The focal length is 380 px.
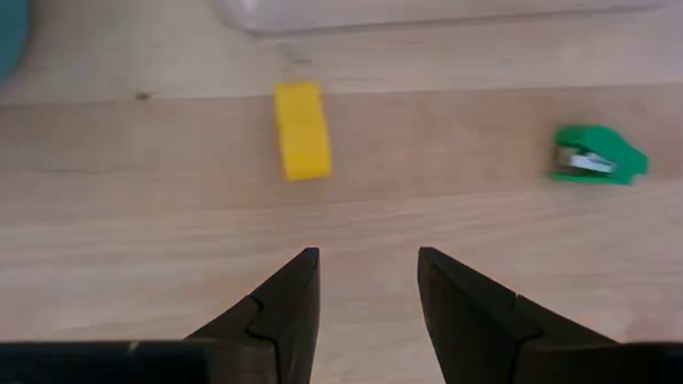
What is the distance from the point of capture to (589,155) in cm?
17.1

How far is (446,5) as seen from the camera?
0.161 meters

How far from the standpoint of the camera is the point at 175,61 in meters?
0.147

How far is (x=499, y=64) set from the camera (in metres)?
0.169

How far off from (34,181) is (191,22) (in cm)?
8.9

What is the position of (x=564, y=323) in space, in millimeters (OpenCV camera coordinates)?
(38, 23, 64)

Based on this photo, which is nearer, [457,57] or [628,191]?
[457,57]

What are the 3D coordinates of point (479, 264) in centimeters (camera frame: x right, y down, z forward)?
(6.7, 3.5, 18.4)

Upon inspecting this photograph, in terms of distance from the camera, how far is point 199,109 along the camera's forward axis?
15.2 centimetres

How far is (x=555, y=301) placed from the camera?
0.194 meters

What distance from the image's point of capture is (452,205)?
17.6 centimetres

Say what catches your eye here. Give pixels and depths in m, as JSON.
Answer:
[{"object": "small yellow stapler", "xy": [303, 130], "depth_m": 0.136}, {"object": "small green stapler", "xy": [596, 156], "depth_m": 0.172}]

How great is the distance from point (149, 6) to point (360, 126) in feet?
0.313

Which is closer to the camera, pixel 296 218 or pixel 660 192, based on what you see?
pixel 296 218

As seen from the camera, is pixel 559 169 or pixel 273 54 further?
pixel 559 169

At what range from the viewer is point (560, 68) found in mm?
174

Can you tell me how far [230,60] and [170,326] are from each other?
0.118 metres

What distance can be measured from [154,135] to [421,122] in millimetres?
113
